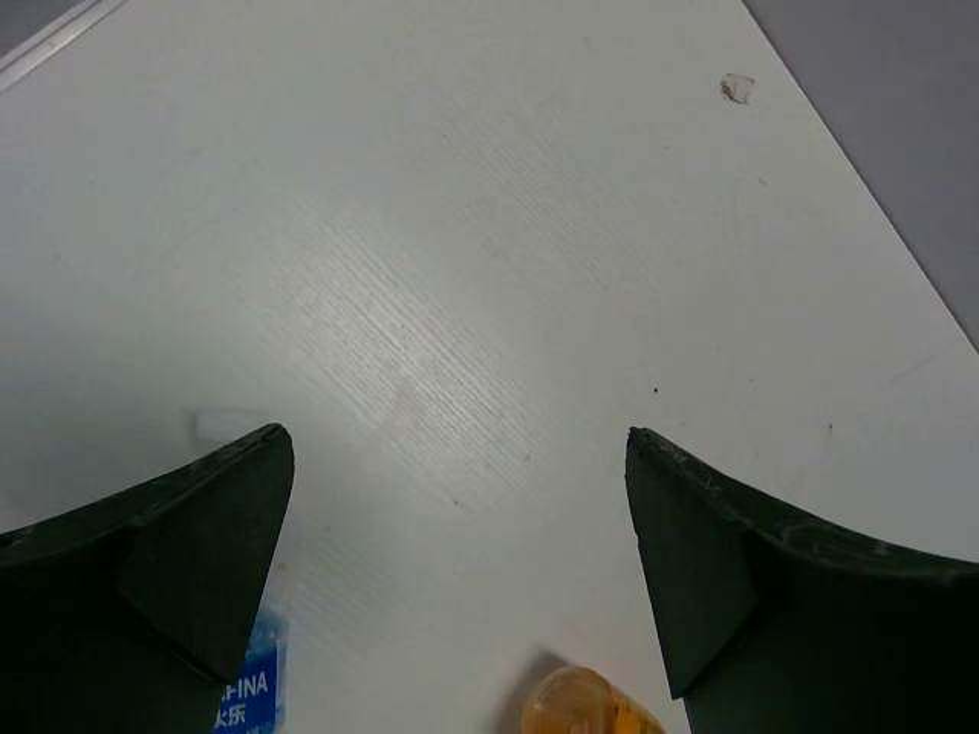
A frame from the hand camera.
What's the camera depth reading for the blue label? 10.0 inches
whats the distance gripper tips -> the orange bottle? 10.1 inches
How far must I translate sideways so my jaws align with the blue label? 3.7 inches to the left
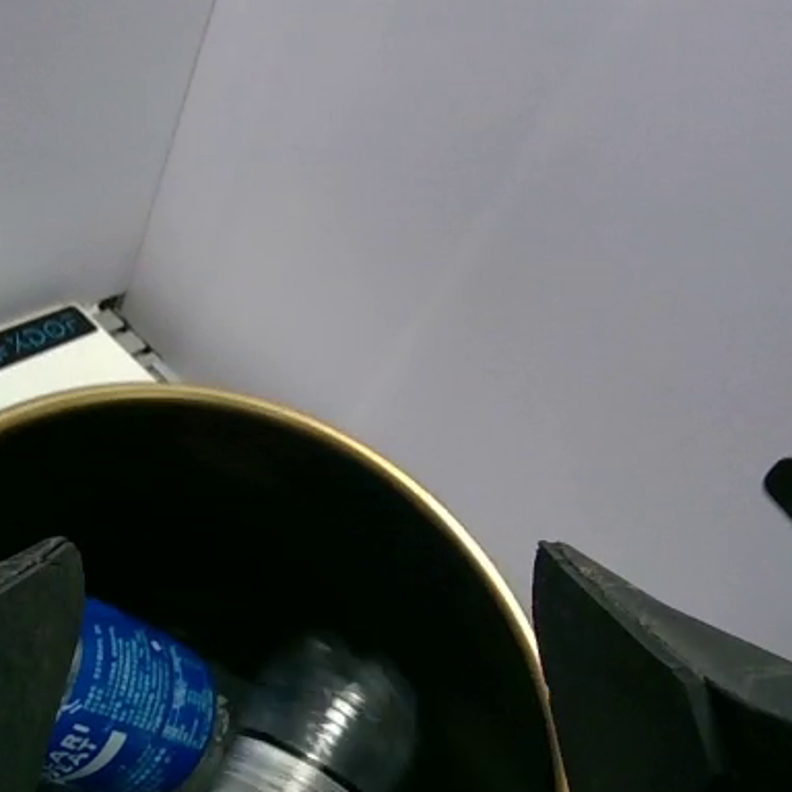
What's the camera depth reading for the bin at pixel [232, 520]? 12.8 inches
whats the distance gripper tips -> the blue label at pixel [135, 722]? 5.9 inches
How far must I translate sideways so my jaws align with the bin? 1.4 inches to the left
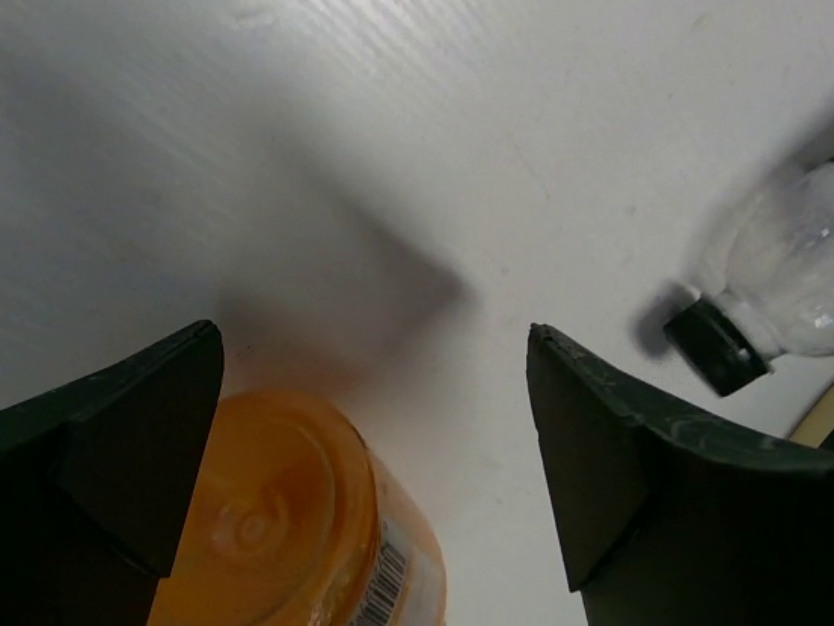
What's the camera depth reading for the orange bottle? 5.1 inches
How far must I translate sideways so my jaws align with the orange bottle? 0.5 inches to the left
